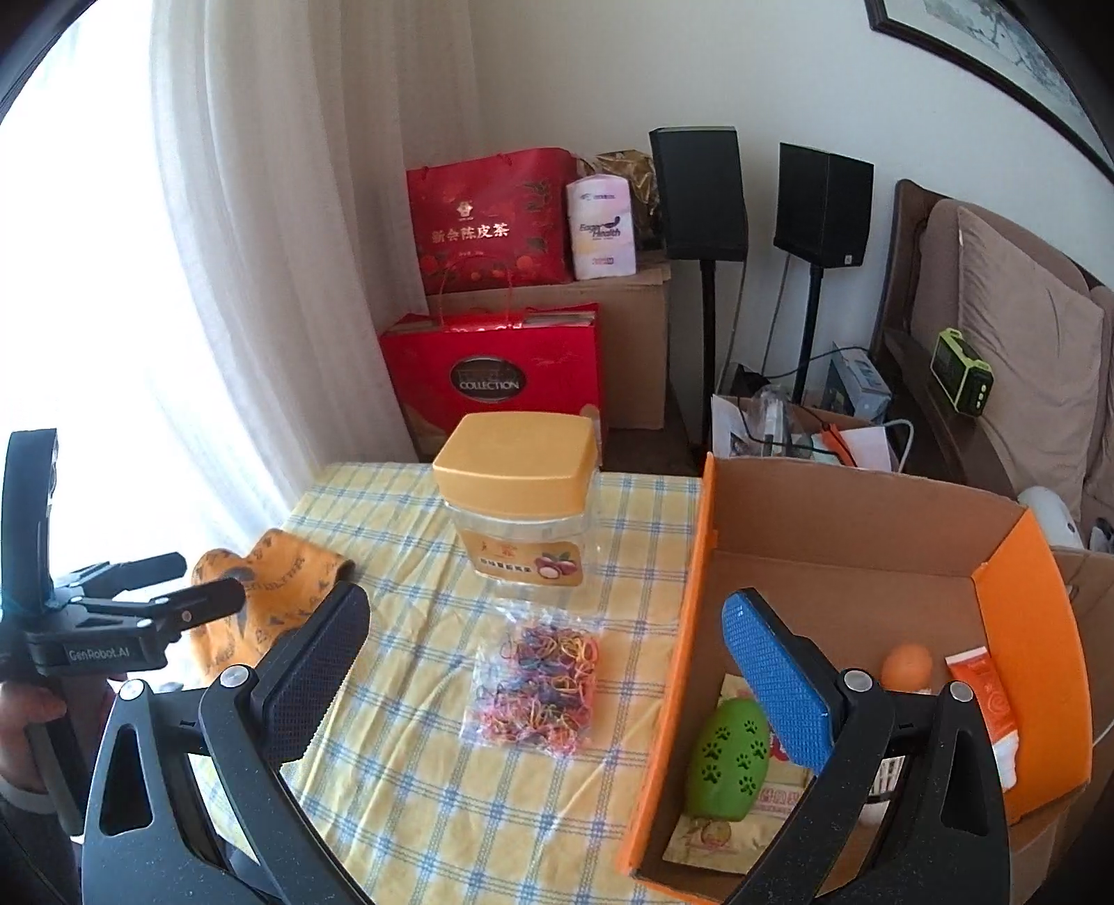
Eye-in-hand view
- Tell me how wide the yellow lid is.
- About 3.6 inches, judging by the image.
- How far is the yellow lid at <505, 463> located from the orange cardboard box at <864, 560>?
- Straight line: 11.3 inches.
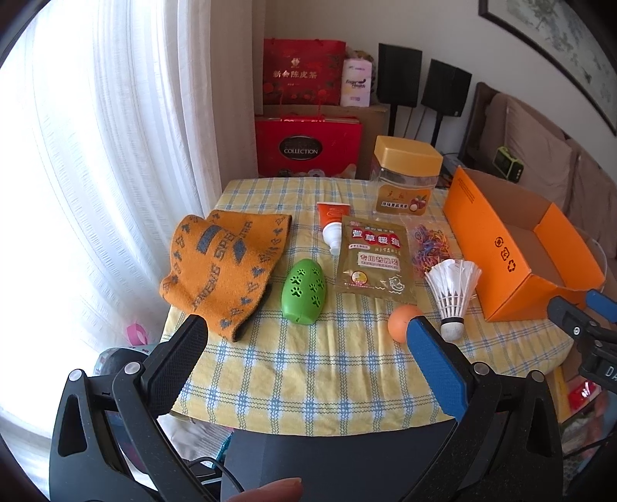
- How far is the orange ball at <401, 314> located from the white shuttlecock at <453, 279>?
- Straight line: 2.9 inches.
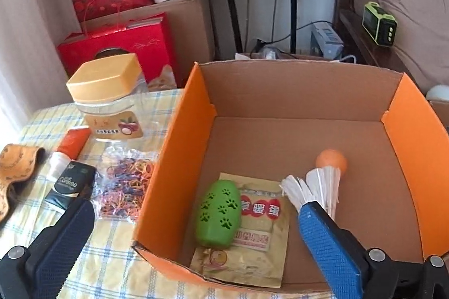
- How far is the orange-sided cardboard box at <255, 118> located from the yellow-lidded jar at <107, 89>?
- Straight line: 8.2 inches.
